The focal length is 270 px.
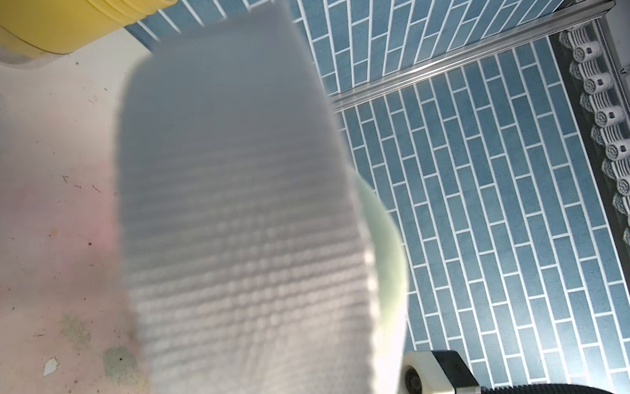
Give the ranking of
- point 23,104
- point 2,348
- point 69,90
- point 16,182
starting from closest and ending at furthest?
point 2,348 < point 16,182 < point 23,104 < point 69,90

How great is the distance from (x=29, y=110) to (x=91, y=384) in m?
0.238

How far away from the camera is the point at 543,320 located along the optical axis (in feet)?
2.114

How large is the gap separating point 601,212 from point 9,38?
1.034 m

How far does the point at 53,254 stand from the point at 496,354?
2.869 feet

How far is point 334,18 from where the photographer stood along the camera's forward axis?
0.534 metres

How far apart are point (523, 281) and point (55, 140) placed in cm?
90.7

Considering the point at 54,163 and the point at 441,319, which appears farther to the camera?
the point at 441,319

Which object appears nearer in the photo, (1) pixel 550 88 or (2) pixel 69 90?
(2) pixel 69 90

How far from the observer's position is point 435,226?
2.350 ft

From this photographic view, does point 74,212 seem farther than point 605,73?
No

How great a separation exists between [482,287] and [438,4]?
0.607 m

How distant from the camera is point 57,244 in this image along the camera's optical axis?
0.749ft

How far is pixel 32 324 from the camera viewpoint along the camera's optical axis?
7.56 inches

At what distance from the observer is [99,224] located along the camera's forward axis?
0.895 ft

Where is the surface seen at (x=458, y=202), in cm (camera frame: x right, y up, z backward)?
(37.5, -2.0, -71.6)

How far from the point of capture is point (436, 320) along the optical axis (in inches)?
26.90

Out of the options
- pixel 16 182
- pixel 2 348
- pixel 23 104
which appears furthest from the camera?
pixel 23 104

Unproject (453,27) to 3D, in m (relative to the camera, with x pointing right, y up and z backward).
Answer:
(0.312, 0.354, -0.660)

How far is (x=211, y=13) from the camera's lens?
457mm

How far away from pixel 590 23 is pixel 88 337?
3.708ft

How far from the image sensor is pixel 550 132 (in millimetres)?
706

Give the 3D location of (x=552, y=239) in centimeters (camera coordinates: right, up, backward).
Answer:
(58.4, -10.1, -66.8)
